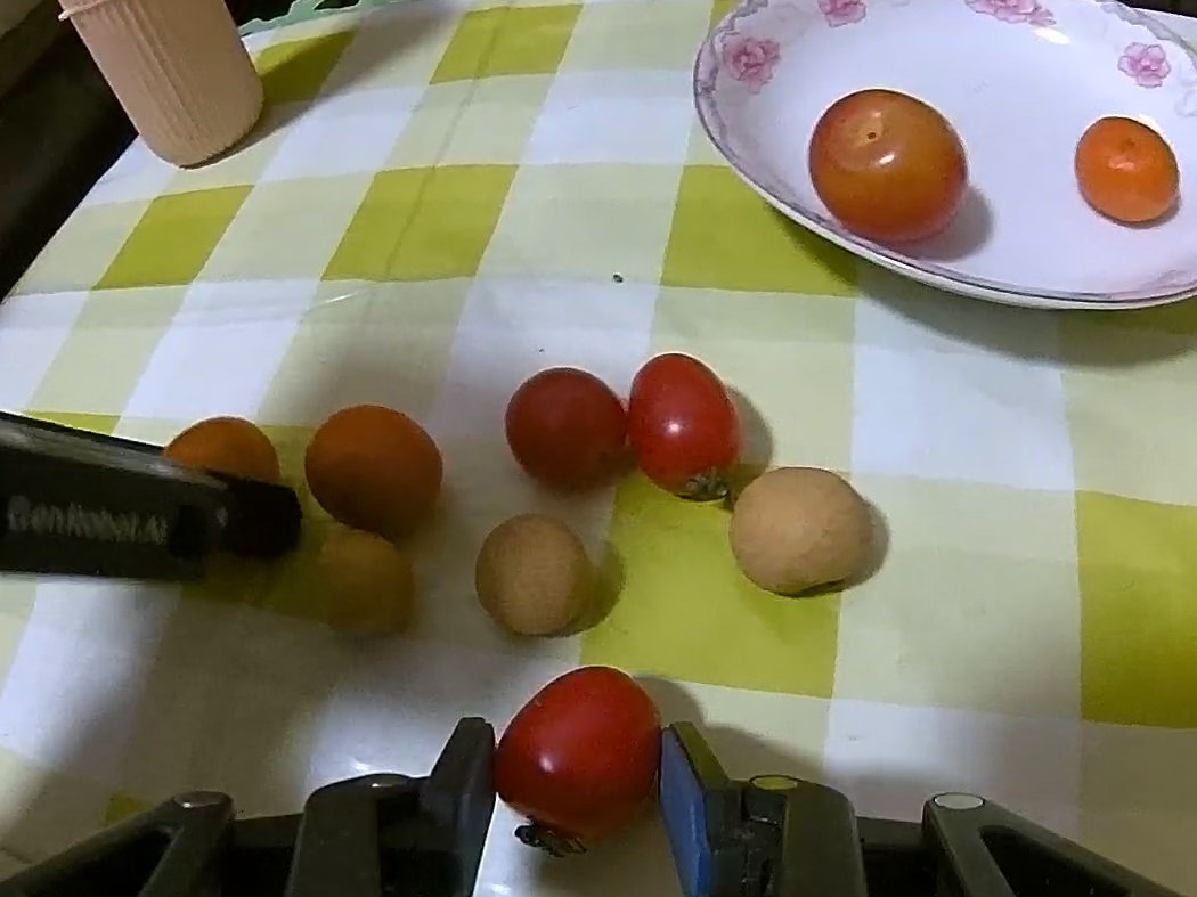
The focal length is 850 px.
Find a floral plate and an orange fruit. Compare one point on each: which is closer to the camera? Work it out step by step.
Floral plate: pixel (1018, 54), depth: about 23.5 cm
Orange fruit: pixel (372, 459), depth: about 19.2 cm
Compare the depths: 19.2 < 23.5
Closer: orange fruit
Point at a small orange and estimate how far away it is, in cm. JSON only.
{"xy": [1125, 166], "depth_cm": 18.5}
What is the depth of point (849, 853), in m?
0.080
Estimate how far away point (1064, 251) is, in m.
0.202
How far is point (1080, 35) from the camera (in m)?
0.222
